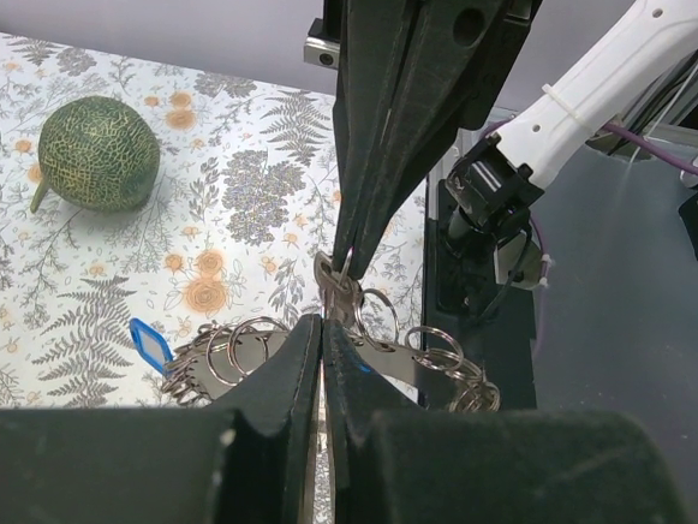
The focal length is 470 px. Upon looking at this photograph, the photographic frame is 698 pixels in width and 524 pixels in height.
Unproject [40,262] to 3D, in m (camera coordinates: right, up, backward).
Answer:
(-0.331, -0.001, -0.486)

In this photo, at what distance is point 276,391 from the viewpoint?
85 mm

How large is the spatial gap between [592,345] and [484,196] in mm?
226

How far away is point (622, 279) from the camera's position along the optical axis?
1.990ft

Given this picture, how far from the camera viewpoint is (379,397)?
0.08 meters

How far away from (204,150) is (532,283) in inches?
17.52

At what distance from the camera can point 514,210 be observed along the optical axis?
477 mm

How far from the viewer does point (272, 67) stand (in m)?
0.72

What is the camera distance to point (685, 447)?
494 mm

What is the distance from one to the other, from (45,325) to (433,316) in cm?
40.3

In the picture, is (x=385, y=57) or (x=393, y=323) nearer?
(x=385, y=57)

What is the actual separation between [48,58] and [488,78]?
0.73 m

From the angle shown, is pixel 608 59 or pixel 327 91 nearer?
pixel 608 59

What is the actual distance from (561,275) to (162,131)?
547 millimetres

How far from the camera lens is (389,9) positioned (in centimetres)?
13.1

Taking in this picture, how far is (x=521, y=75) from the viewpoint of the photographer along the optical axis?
0.72 meters

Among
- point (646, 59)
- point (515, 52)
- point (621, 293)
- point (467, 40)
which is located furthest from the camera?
point (621, 293)

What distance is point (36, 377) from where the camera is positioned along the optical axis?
421 millimetres

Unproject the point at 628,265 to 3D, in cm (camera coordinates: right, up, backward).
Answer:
(36.1, -0.4, -62.1)

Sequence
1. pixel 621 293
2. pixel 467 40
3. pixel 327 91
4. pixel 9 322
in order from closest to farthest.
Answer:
pixel 467 40 → pixel 9 322 → pixel 621 293 → pixel 327 91

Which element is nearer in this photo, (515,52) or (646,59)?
(515,52)

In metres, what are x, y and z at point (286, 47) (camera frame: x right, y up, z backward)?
(-0.093, 0.318, -0.698)

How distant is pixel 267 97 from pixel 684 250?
615 mm
